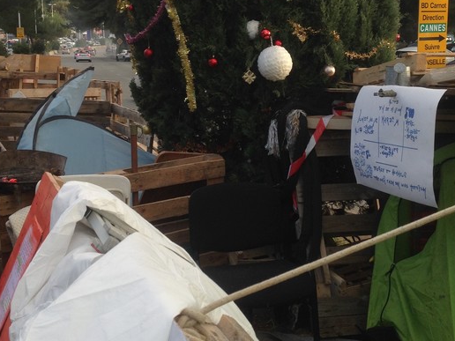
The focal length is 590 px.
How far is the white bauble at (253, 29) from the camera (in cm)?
423.4
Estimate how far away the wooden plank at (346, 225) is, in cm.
405.5
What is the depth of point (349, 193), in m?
4.03
